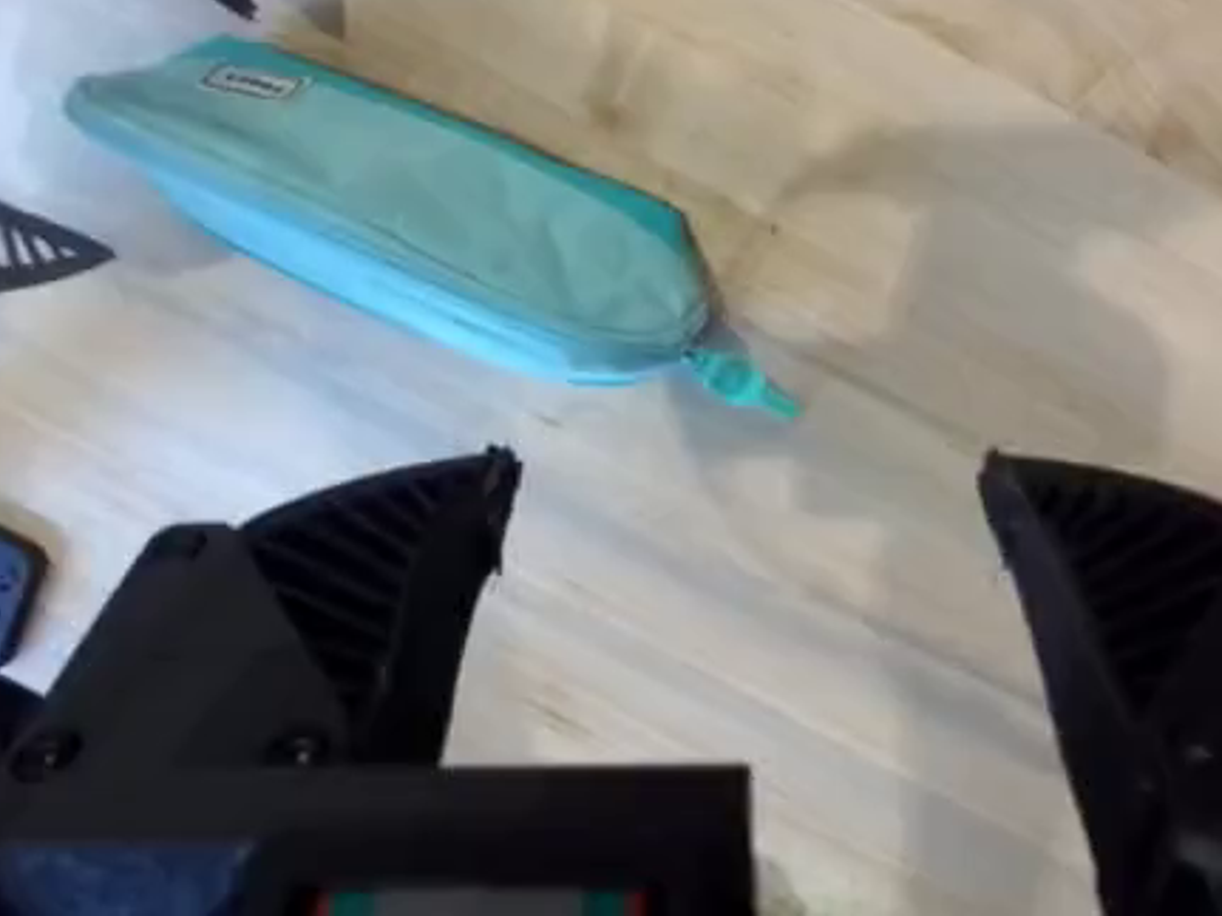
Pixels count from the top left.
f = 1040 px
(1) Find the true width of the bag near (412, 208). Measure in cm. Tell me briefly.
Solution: The width of the bag near (412, 208) is 8.0 cm.
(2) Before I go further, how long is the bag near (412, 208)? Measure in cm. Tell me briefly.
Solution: The longest measurement of the bag near (412, 208) is around 26.6 cm.
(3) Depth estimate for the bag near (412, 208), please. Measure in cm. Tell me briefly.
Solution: From where the picture was taken, the bag near (412, 208) is about 36.0 cm away.
